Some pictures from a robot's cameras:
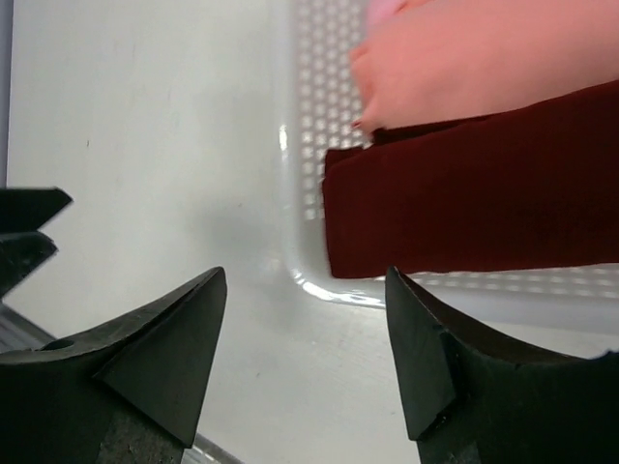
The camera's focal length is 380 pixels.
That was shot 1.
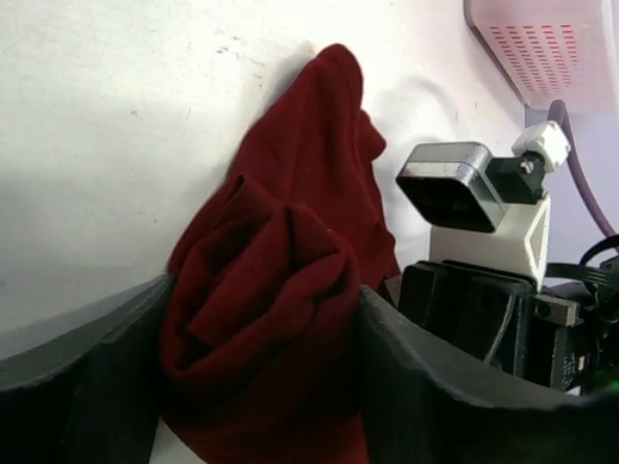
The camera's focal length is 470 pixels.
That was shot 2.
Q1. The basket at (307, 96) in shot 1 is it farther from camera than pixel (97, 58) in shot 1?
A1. no

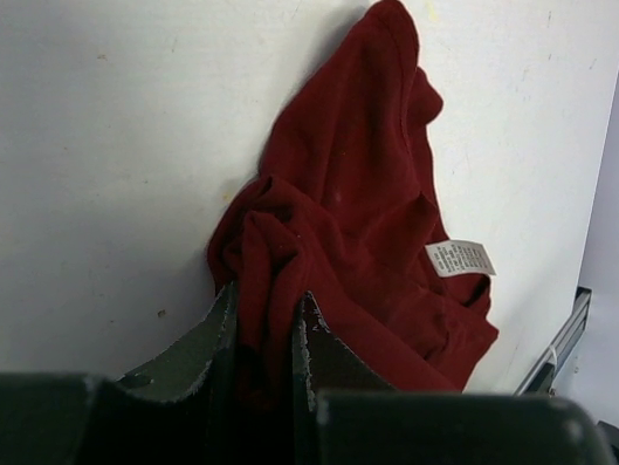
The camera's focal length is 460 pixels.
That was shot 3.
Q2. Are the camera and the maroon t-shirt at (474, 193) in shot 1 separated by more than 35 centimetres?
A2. no

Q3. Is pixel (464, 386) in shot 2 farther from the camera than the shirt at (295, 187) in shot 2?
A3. no

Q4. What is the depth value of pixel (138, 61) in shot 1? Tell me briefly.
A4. It's 45.3 centimetres away.

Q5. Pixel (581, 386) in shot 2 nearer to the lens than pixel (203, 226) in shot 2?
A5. no

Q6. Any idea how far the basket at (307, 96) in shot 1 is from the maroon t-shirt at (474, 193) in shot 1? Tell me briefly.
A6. Best guess: 21.0 centimetres.

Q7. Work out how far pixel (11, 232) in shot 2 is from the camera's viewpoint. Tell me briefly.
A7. Roughly 11.1 centimetres from the viewpoint.

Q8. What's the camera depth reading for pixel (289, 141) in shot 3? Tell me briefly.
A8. Somewhere near 16.4 centimetres.

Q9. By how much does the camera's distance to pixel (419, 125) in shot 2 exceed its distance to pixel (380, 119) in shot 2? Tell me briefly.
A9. About 5.1 centimetres.

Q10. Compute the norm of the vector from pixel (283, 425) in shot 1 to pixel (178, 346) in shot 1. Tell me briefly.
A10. 33.7 centimetres or so.

